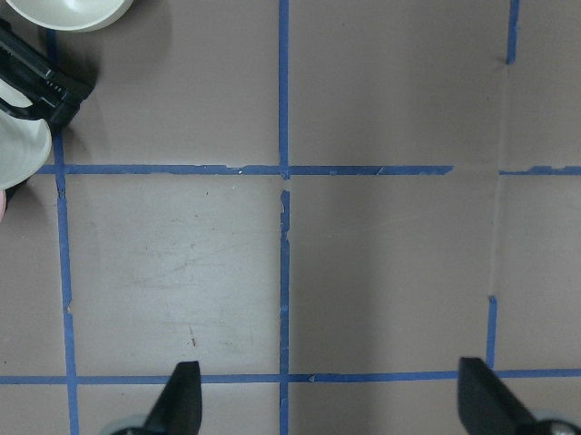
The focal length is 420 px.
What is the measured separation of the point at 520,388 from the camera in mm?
498

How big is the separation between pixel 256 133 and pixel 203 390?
0.981 feet

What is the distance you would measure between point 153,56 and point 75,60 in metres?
0.081

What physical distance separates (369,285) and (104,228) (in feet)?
0.984

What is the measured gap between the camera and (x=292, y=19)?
43.9 centimetres

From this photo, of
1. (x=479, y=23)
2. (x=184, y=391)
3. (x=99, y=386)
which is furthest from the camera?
(x=99, y=386)

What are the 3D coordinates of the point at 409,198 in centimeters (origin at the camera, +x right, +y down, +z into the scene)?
(12.9, -2.2, 46.5)

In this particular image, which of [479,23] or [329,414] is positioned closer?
[479,23]

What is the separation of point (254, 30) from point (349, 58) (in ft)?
0.338

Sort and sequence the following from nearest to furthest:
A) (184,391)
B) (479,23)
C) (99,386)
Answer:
(184,391) < (479,23) < (99,386)

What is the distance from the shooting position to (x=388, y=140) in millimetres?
457

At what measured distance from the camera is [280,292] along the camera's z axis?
1.558ft

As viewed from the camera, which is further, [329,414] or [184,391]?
[329,414]

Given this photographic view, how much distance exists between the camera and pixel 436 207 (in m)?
0.466

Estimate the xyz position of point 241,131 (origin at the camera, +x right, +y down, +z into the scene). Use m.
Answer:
(-0.056, -0.094, 0.452)

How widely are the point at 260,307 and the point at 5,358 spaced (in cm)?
29.4

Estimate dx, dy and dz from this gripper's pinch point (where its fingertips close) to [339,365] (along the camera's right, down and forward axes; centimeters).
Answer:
(4.2, 11.3, 32.8)

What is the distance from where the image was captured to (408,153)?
459 mm

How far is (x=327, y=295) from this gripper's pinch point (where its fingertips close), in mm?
319

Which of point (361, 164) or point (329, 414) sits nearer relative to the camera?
point (361, 164)

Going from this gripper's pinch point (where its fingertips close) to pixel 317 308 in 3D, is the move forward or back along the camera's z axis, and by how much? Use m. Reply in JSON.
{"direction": "forward", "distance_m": 0.318}

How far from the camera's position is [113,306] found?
0.471 metres

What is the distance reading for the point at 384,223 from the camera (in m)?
0.468

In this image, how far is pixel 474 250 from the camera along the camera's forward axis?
47.3 cm

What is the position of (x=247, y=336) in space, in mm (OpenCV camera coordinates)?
(-52, 134, 480)

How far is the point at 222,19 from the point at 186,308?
0.314 m

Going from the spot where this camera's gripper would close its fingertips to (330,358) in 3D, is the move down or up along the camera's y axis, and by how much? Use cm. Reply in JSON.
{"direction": "down", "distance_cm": 10.4}
